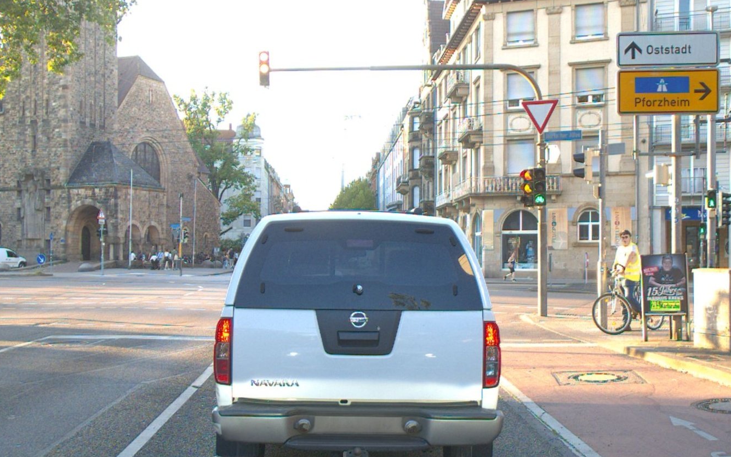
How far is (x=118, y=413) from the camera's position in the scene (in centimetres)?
815

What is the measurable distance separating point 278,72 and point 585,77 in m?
31.6

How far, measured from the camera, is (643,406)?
8504mm

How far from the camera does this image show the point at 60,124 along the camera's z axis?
3024 inches

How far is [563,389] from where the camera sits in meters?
9.68

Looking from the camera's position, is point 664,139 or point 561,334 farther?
point 664,139

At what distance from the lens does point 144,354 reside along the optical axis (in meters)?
12.6

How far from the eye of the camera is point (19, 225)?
78.3 m

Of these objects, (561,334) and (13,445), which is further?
(561,334)

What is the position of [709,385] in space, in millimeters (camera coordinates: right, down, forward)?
(3757, 1632, 9616)

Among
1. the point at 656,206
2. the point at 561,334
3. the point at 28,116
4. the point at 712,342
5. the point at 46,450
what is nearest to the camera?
the point at 46,450

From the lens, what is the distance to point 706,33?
1315 cm

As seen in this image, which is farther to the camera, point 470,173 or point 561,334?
point 470,173

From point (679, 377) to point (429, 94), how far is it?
231 ft

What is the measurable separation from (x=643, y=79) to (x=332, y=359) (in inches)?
376

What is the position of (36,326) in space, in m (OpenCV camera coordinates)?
(-6.55, 1.87, 17.64)

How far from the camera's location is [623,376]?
10.4 metres

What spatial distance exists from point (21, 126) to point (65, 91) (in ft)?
18.4

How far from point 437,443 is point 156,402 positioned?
168 inches

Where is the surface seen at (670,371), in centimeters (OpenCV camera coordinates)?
(364, 163, 1052)

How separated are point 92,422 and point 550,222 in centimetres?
4416

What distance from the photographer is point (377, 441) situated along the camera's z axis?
5.18 meters

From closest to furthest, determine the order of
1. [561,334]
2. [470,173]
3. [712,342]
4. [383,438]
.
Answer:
[383,438]
[712,342]
[561,334]
[470,173]
